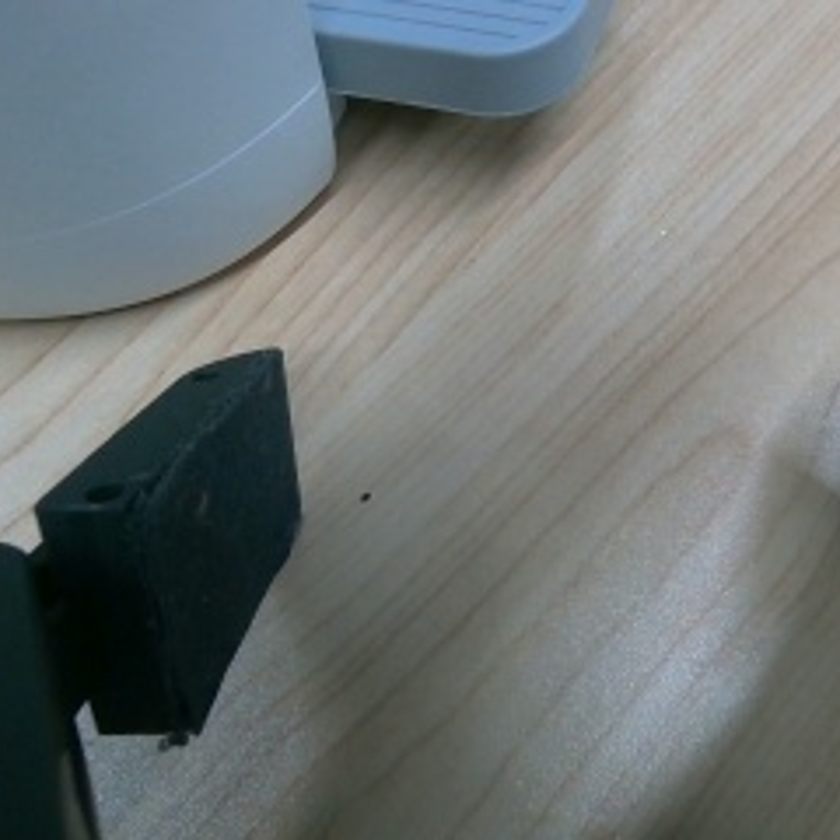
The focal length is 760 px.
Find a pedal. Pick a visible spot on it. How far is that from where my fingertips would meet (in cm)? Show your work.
Where the fingertips would meet: pixel (558, 387), depth ≈ 10.8 cm
Pedal: pixel (460, 43), depth ≈ 9.8 cm
Ahead = object depth − fingertip depth = 9.8 − 10.8 = -1.0 cm
Right of the fingertips ≈ -1.3 cm
Down from the fingertips ≈ -4.4 cm
Distance = √(ahead² + right² + down²) = √((-1.0)² + (-1.3)² + (-4.4)²) = 4.7 cm
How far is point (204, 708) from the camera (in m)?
0.065
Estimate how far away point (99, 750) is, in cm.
8.9
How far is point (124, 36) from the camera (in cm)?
8.0
